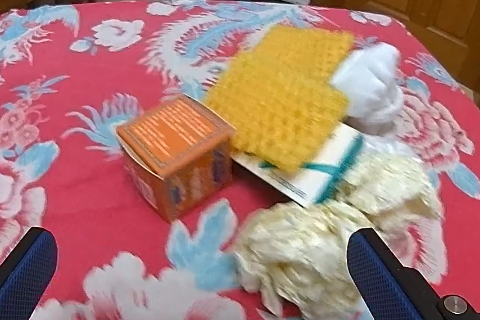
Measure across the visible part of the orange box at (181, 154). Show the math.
True size ≈ 6.2 cm
Edges: (155, 106), (207, 200)
Size in the image = √((207 − 155)² + (200 − 106)²) = 107 px
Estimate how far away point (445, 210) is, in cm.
20.0
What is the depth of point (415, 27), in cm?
135.3
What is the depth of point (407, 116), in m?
0.275
